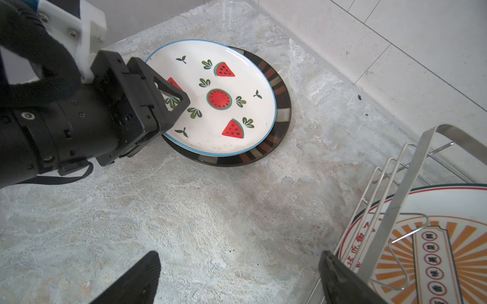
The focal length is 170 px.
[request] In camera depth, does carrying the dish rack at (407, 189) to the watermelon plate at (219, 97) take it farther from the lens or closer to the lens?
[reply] Farther
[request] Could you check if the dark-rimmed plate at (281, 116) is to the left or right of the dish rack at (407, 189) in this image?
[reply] Left
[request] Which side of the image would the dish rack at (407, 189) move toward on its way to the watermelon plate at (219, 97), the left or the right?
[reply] Left
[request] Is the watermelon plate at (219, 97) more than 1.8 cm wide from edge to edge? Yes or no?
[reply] Yes
